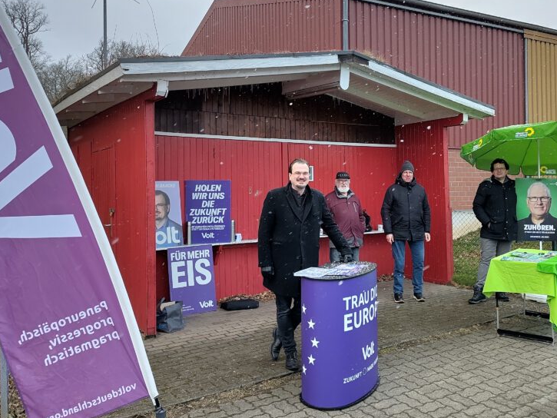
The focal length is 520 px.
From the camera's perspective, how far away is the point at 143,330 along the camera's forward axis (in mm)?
6003

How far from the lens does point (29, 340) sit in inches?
118

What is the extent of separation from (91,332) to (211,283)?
3.98m

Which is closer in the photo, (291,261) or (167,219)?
(291,261)

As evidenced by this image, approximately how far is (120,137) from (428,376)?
4.63 meters

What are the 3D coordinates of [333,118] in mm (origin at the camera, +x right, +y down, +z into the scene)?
(902, -1493, 8526)

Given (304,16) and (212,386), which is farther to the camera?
(304,16)

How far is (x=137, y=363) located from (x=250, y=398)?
127 centimetres

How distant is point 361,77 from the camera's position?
7.27m

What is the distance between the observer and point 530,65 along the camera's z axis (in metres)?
15.9

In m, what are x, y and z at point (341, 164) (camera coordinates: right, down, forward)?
(1.05, -0.75, 8.63)

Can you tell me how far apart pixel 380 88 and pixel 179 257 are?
380 cm

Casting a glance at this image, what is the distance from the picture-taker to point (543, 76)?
16.2 meters

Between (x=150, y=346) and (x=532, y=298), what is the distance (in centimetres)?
437

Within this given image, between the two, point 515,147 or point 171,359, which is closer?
point 171,359

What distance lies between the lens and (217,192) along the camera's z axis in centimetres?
741

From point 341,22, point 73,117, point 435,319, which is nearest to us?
point 435,319

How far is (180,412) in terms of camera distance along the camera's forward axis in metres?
4.02

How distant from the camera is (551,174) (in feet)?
25.0

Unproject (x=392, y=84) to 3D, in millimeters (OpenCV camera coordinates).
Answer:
(1666, -1819, 7429)

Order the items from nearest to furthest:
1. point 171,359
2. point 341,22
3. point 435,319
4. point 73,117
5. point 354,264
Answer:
point 354,264
point 171,359
point 435,319
point 73,117
point 341,22

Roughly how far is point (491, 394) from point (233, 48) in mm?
14811

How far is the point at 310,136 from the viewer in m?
8.33
